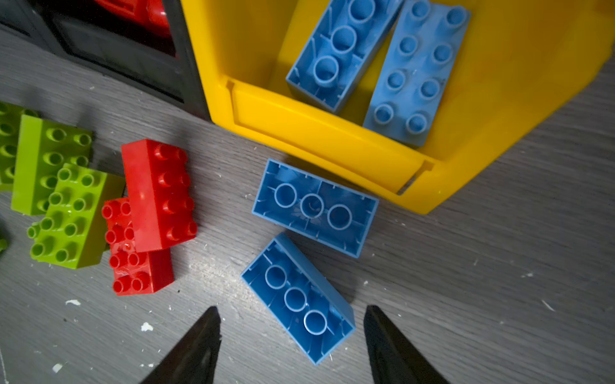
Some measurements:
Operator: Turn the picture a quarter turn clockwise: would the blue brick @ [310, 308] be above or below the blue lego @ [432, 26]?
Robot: above
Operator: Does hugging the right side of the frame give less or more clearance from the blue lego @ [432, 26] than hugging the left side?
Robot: less
